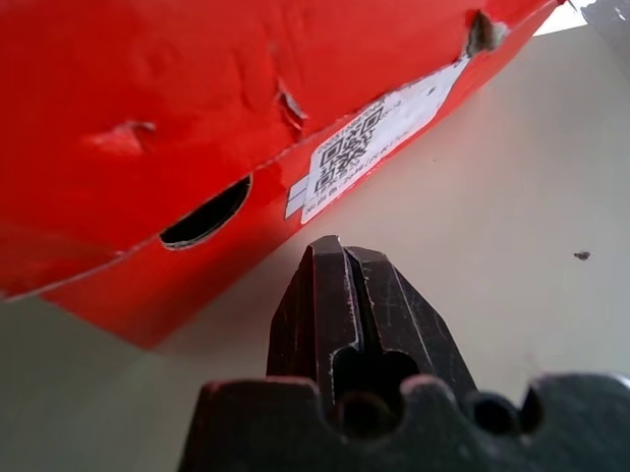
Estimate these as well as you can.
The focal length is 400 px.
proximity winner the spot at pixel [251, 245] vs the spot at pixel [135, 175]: spot at pixel [135, 175]
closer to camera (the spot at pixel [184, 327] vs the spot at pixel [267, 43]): spot at pixel [267, 43]
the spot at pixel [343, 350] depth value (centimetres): 6.2
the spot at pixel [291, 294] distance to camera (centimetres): 8.0
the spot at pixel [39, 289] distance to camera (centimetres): 6.1
